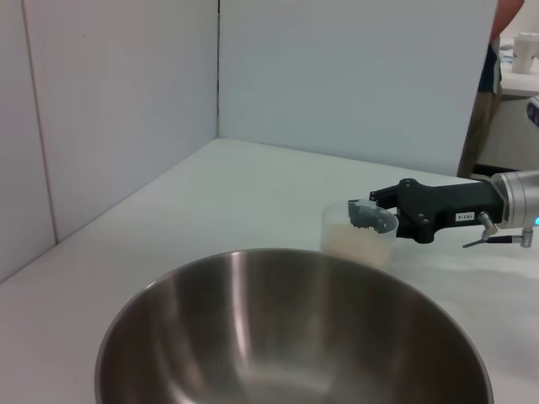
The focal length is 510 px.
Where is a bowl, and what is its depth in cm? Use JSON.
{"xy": [255, 326], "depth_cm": 40.0}
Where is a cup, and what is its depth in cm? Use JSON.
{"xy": [364, 236], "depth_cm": 48.5}
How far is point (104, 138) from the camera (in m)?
0.59
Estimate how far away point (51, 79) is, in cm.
49.0
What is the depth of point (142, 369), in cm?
33.1
